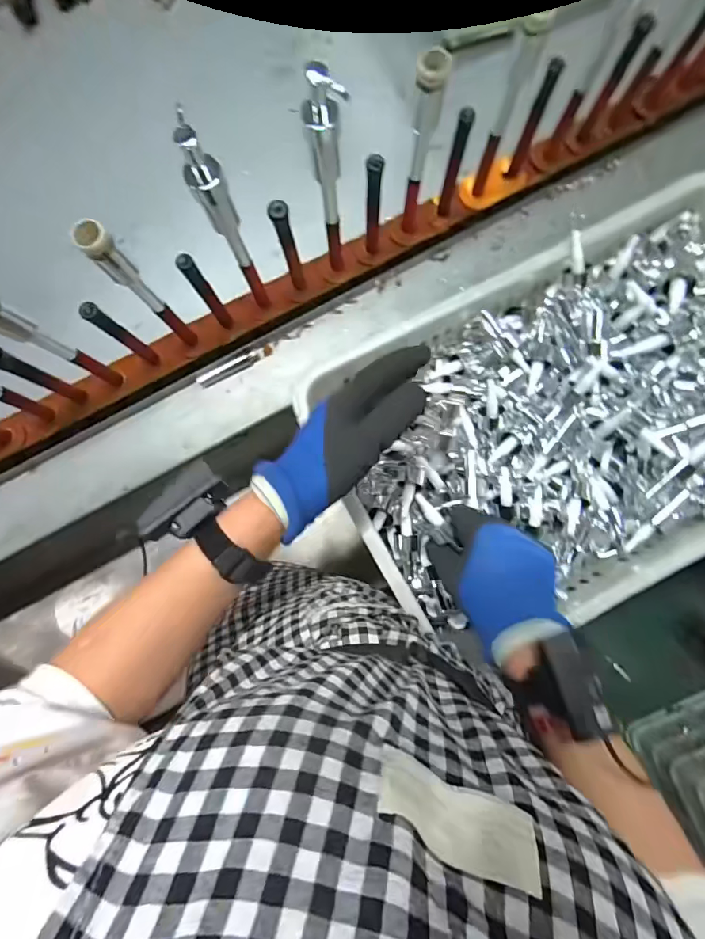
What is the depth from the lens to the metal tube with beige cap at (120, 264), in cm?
40.4
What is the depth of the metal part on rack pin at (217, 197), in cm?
38.9
